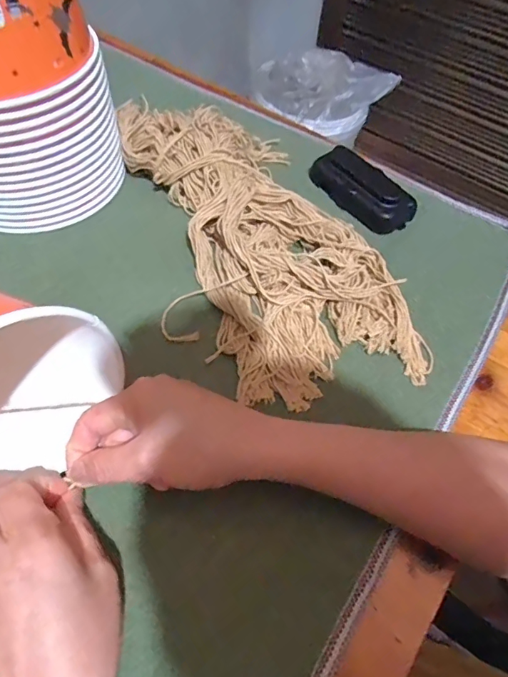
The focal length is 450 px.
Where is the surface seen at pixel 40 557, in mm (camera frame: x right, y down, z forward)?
(-101, 104, 213)

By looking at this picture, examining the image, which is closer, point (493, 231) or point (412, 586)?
point (412, 586)

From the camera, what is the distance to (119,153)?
432mm

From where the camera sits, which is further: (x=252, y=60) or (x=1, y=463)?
(x=252, y=60)

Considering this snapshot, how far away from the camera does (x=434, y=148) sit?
1.484m

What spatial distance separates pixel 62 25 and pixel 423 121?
54.77 inches

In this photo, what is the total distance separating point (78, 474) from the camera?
10.75 inches

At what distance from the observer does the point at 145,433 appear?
0.831 ft

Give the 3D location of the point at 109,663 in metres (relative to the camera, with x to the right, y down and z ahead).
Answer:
(-0.067, 0.152, 0.209)

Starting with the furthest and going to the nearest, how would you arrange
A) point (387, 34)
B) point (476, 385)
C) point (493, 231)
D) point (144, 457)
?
point (387, 34) > point (493, 231) > point (476, 385) > point (144, 457)

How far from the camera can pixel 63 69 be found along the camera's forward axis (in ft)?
1.066

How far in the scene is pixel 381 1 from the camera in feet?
4.289

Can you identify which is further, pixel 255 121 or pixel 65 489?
pixel 255 121

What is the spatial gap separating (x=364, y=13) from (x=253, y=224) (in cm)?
135.8

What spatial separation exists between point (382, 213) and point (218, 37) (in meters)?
0.877

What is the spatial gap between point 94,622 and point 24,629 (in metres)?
0.030

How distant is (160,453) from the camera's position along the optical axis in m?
0.251

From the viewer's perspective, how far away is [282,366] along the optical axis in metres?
0.339

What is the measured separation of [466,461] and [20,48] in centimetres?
38.6

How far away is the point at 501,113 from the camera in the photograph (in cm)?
126.1

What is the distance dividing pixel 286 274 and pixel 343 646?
9.98 inches

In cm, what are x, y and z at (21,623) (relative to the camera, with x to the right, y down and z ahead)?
(-10.5, 12.8, 20.2)

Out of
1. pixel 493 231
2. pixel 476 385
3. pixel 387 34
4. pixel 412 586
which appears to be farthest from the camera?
pixel 387 34
